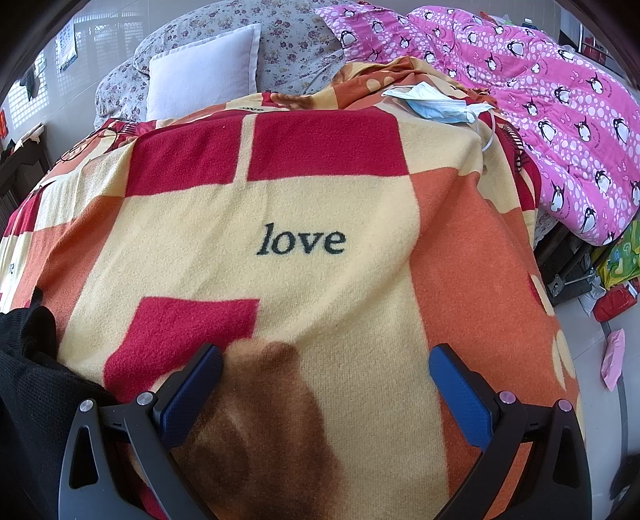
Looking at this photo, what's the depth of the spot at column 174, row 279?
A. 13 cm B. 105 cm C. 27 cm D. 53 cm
A
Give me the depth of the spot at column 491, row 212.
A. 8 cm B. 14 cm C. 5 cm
B
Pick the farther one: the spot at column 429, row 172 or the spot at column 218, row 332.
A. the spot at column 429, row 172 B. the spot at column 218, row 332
A
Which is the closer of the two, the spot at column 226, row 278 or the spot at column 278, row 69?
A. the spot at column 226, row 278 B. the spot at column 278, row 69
A
